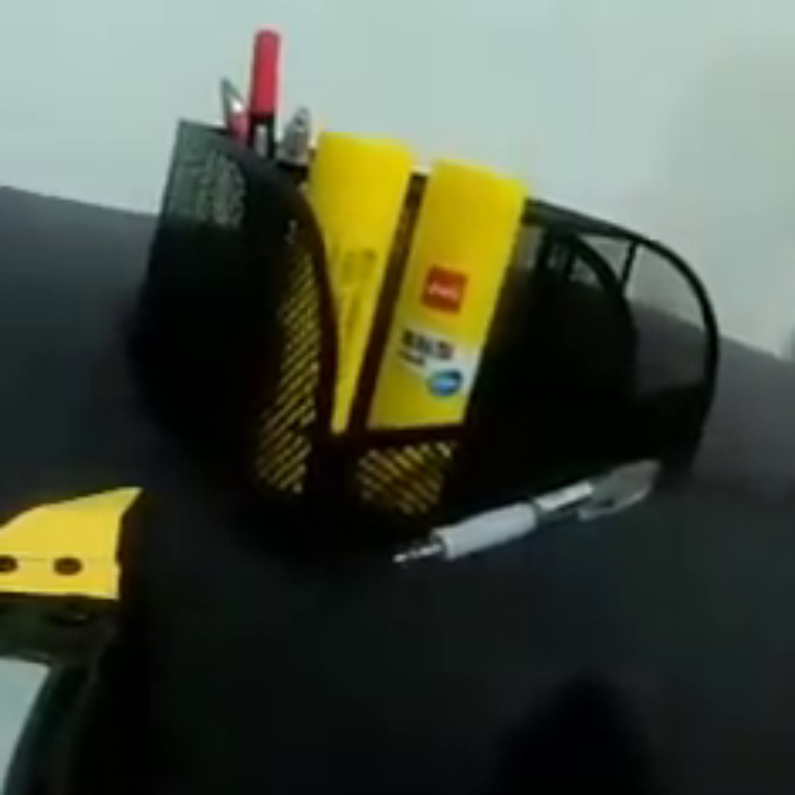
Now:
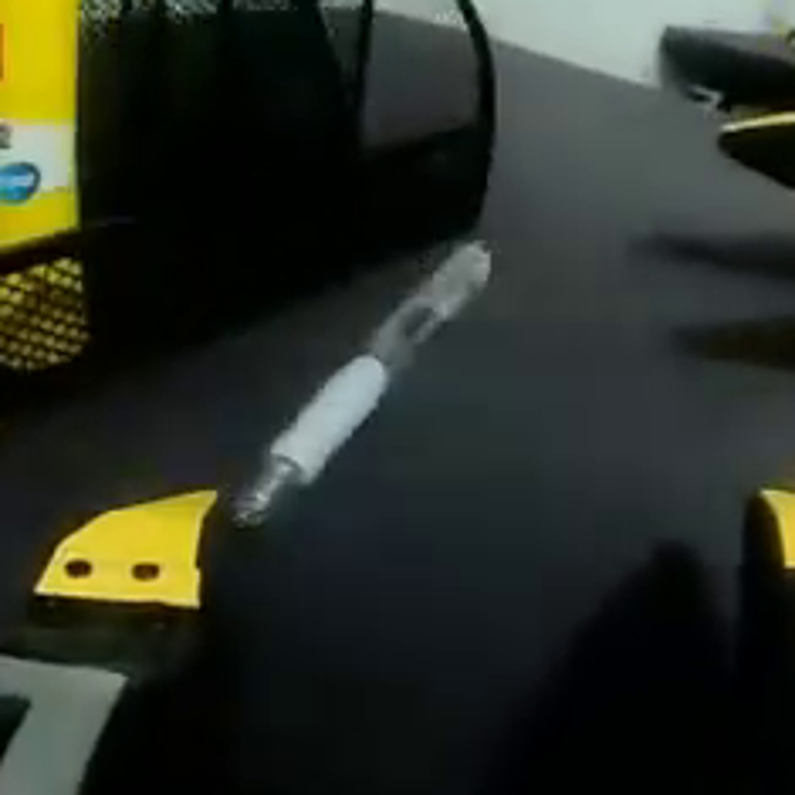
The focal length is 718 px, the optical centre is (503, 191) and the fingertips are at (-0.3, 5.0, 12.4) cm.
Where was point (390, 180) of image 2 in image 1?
[642, 422]
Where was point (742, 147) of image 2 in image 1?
out of view
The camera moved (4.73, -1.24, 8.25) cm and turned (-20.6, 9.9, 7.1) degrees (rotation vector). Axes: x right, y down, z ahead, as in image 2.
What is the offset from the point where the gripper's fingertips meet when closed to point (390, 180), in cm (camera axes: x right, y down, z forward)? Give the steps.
Same point in image 1: (642, 422)
Lens distortion: too large to triangulate
Depth ≈ 22.7 cm
Right of the camera = (x - centre x) × depth / focal length = (390 - 503) × 22.7 / 718 = -3.6 cm
Down from the camera = (y - centre y) × depth / focal length = (180 - 191) × 22.7 / 718 = -0.3 cm
Offset = (right, down, depth) - fingertips = (-3.6, -0.3, 22.7) - (-0.3, 5.0, 12.4) = (-3.3, -5.3, 10.3) cm
Is that point where the fingertips would close? no
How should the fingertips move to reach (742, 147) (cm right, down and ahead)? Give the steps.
Same point in image 1: out of view, so can't triangulate
Depth ≈ 23.1 cm
Right of the camera ≈ 8.0 cm
Down from the camera ≈ -1.5 cm
Offset = (right, down, depth) - fingertips = (8.0, -1.5, 23.1) - (-0.3, 5.0, 12.4) = (8.3, -6.5, 10.7) cm
Is that point where the fingertips would close? no
